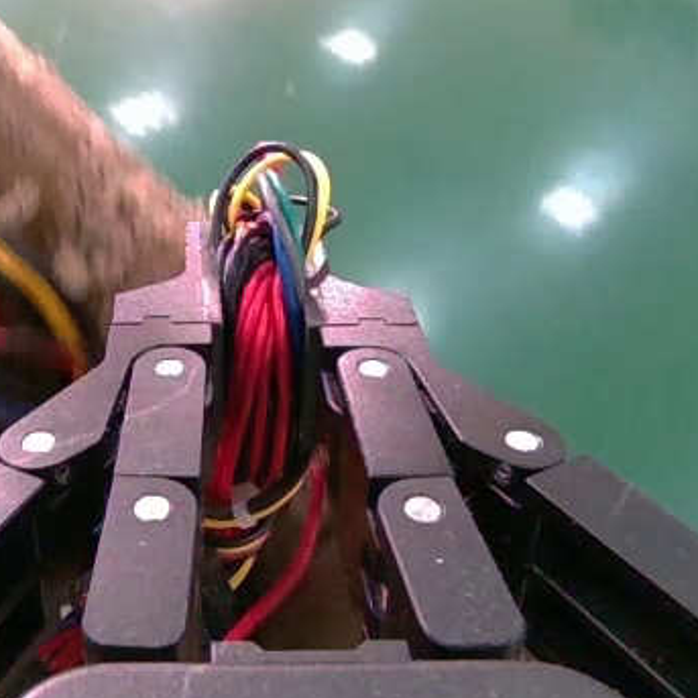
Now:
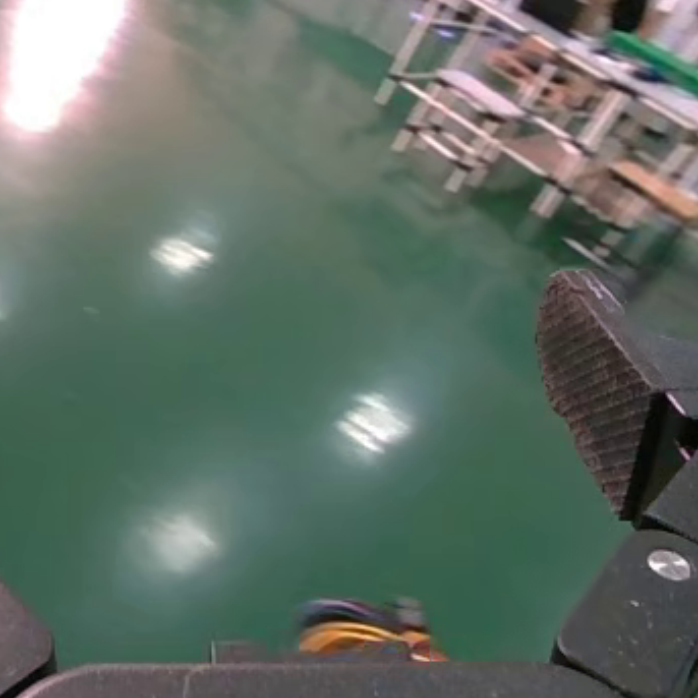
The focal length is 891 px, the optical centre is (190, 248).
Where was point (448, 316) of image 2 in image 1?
[696, 63]
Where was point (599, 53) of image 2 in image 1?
out of view
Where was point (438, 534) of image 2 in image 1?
out of view
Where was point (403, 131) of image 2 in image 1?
out of view
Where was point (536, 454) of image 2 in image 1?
out of view
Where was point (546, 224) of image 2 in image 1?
out of view
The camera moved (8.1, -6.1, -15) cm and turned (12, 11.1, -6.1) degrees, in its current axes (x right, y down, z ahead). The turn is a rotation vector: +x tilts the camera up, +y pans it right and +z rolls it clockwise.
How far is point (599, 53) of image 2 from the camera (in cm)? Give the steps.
In image 1: out of view, so can't triangulate
Depth by eye: about 382.6 cm
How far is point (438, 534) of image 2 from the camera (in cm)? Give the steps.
In image 1: out of view, so can't triangulate
Depth by eye: about 186.3 cm
